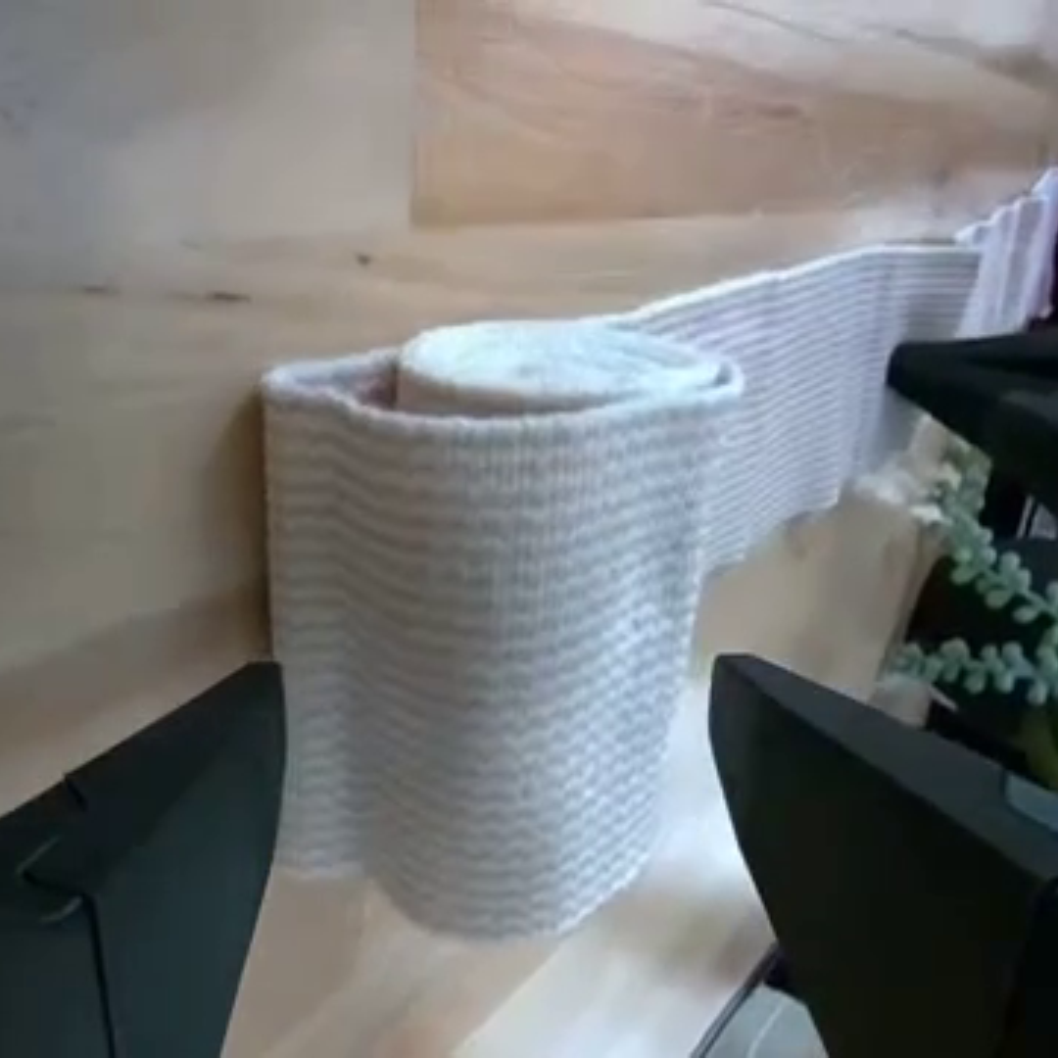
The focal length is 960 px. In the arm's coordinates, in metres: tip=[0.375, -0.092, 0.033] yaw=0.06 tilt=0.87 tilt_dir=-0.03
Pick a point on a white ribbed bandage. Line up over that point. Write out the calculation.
White ribbed bandage: at (509, 524)
Spot straight below the gripper: (411, 660)
Offset right in the picture ≈ 0.007 m
Offset up in the picture ≈ 0.019 m
Picture right, in the arm's axes = (cos(yaw), sin(yaw)) = (cos(0.06), sin(0.06)) = (0.998, 0.060)
Picture up, in the arm's axes = (-sin(yaw), cos(yaw)) = (-0.060, 0.998)
Move = offset right × picture right + offset up × picture up = 0.007 × (0.998, 0.060) + 0.019 × (-0.060, 0.998) = (0.006, 0.019) m
Goal = tip + move = (0.375, -0.092) + (0.006, 0.019) = (0.381, -0.073) m
Distance to move = √(0.006² + 0.019²) = 0.01992 m
Lined up already (within 0.02 m)? 0.01992 < 0.02, so yes
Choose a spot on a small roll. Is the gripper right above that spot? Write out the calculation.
Small roll: at (462, 368)
Spot straight below the gripper: (411, 660)
Offset right in the picture ≈ 0.022 m
Offset up in the picture ≈ 0.032 m
Picture right, in the arm's axes = (cos(yaw), sin(yaw)) = (cos(0.06), sin(0.06)) = (0.998, 0.060)
Picture up, in the arm's axes = (-sin(yaw), cos(yaw)) = (-0.060, 0.998)
Move = offset right × picture right + offset up × picture up = 0.022 × (0.998, 0.060) + 0.032 × (-0.060, 0.998) = (0.020, 0.033) m
Goal = tip + move = (0.375, -0.092) + (0.020, 0.033) = (0.395, -0.059) m
Distance to move = √(0.020² + 0.033²) = 0.039 m
Lined up (within 0.02 m)? 0.039 ≥ 0.02, so no
